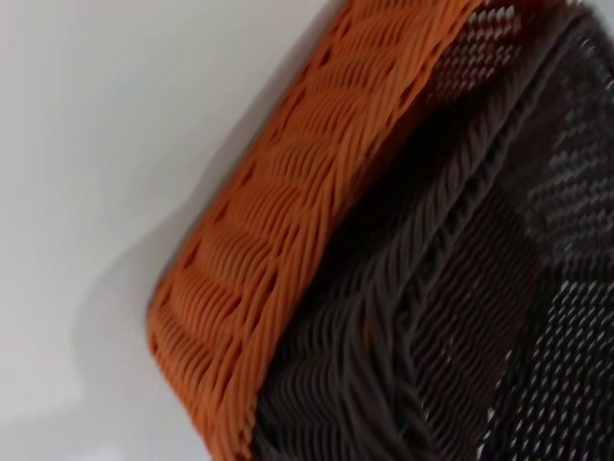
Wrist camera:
If I'm looking through this camera, how far away is point x=104, y=157? Tell me briefly.
=> The range from the camera to point x=104, y=157 is 239 millimeters.
If I'm looking through this camera, how far away is point x=99, y=154? Tell me briefly.
=> The range from the camera to point x=99, y=154 is 237 millimeters.
If I'm looking through this camera, how far away is point x=131, y=75? Tell me briefly.
=> The range from the camera to point x=131, y=75 is 239 millimeters.
If I'm looking through this camera, how far away is point x=1, y=159? Tell me briefly.
=> The range from the camera to point x=1, y=159 is 211 millimeters.
If I'm looking through this camera, how far away is point x=78, y=74? Tell me briefly.
=> The range from the camera to point x=78, y=74 is 221 millimeters.
Not the pixel distance, the real one: how far is point x=1, y=159 from point x=131, y=75? Tell me briefly.
=> Between point x=1, y=159 and point x=131, y=75, the distance is 60 millimeters.
Compute the norm of the vector from point x=78, y=74 to point x=104, y=157. Tell me briefly.
=> In the real scene, point x=78, y=74 and point x=104, y=157 are separated by 34 millimeters, point to point.
